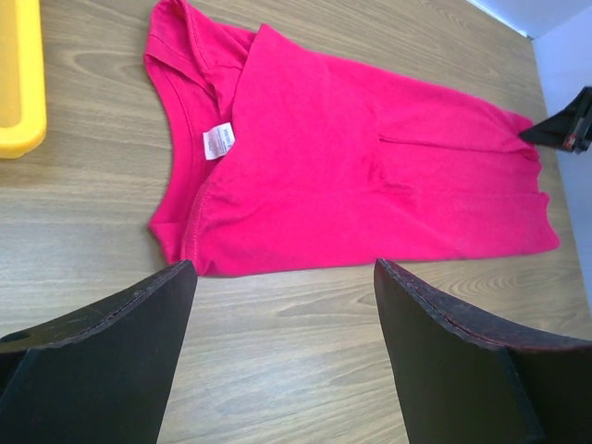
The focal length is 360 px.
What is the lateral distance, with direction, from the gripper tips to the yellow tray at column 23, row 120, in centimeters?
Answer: left: 14.8 centimeters
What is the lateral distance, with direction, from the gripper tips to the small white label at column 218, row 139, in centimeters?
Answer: left: 6.2 centimeters
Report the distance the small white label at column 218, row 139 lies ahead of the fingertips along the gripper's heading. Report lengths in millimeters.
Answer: about 174 millimeters
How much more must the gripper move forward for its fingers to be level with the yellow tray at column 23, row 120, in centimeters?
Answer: about 9.2 centimeters
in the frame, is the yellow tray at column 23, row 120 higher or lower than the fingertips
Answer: higher
